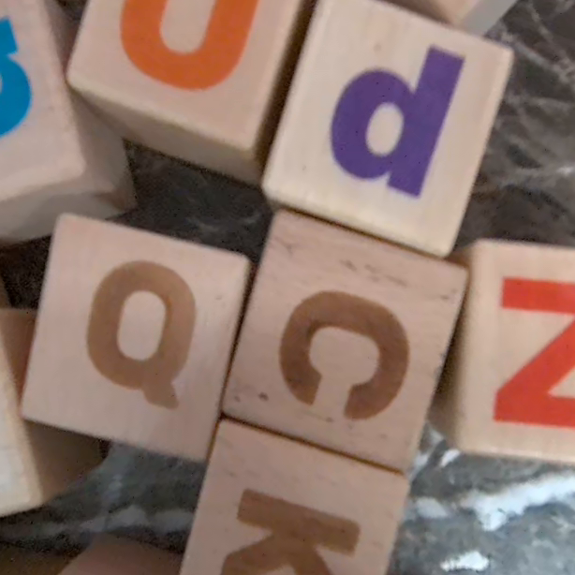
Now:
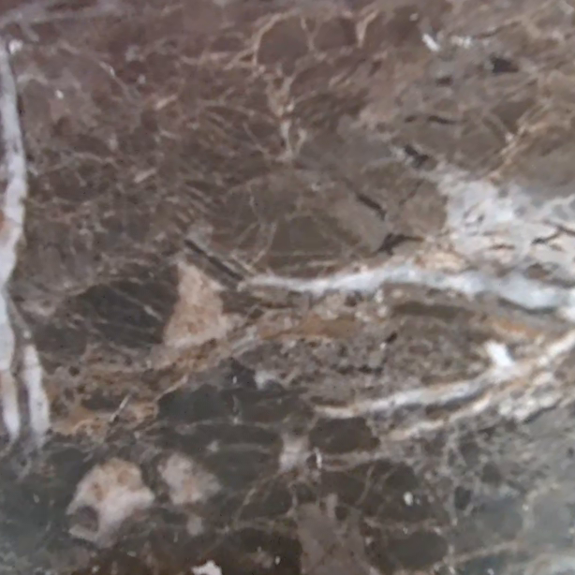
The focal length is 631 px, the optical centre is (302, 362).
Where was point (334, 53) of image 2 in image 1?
out of view
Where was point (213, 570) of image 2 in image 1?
out of view
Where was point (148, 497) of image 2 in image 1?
out of view
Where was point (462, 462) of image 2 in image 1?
out of view
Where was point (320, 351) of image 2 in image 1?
out of view
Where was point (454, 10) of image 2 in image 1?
out of view
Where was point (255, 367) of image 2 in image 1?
out of view
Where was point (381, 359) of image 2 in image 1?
out of view
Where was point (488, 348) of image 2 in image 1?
out of view
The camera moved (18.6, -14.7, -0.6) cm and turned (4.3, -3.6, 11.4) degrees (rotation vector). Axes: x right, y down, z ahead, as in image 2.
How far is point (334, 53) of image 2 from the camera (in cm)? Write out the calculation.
In image 1: out of view, so can't triangulate
Estimated depth ≈ 11.3 cm
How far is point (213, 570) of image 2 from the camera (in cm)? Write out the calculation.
In image 1: out of view, so can't triangulate
Estimated depth ≈ 11.4 cm
